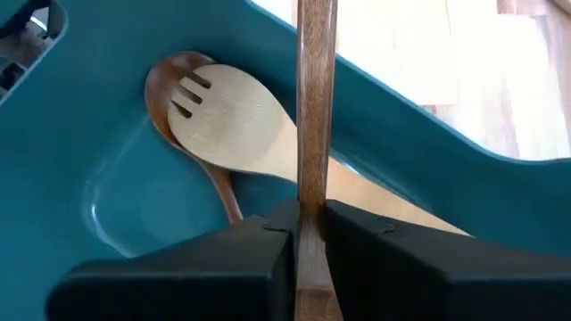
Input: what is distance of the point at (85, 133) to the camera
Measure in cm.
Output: around 18 cm
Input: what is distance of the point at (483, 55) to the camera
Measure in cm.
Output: around 24 cm
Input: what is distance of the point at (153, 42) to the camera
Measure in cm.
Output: around 17 cm
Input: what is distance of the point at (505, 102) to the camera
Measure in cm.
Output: around 23 cm
